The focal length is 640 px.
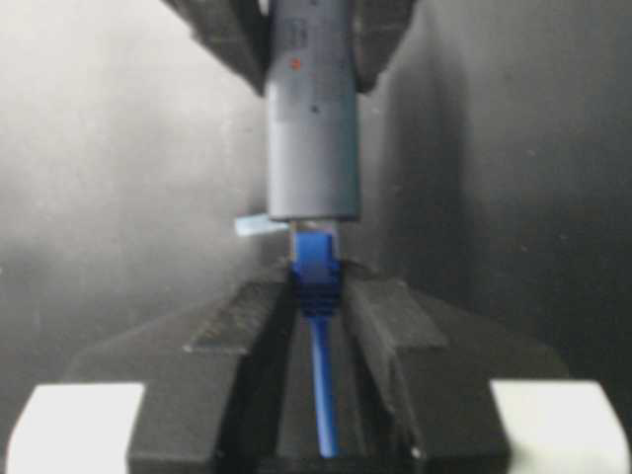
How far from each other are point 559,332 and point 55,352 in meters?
0.177

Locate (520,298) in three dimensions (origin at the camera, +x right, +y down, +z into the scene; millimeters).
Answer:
(71, 18, 217)

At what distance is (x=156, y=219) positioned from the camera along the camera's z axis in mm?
241

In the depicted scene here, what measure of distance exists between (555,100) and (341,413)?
0.136m

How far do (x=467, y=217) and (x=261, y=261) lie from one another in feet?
0.247

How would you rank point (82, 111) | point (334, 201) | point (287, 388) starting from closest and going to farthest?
point (334, 201), point (287, 388), point (82, 111)

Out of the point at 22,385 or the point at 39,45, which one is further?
the point at 39,45

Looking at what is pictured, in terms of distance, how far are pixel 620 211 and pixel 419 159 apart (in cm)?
7.1

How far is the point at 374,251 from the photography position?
0.227 metres

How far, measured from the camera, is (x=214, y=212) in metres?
0.239

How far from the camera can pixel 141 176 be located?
0.246 metres

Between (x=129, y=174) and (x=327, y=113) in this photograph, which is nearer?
(x=327, y=113)

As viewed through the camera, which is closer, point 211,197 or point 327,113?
point 327,113

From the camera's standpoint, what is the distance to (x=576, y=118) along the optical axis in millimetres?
230

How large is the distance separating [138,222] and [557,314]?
15.4cm

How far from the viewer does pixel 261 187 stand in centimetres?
24.0

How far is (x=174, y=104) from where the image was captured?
0.252 m

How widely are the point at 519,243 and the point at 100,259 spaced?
153 millimetres

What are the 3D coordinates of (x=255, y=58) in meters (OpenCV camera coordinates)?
(-0.015, -0.049, 0.166)

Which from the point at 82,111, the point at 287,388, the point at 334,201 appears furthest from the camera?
the point at 82,111

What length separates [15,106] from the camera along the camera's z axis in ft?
0.850

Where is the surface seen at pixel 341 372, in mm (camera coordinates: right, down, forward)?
(10, 43, 217)

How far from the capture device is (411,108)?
0.782 feet
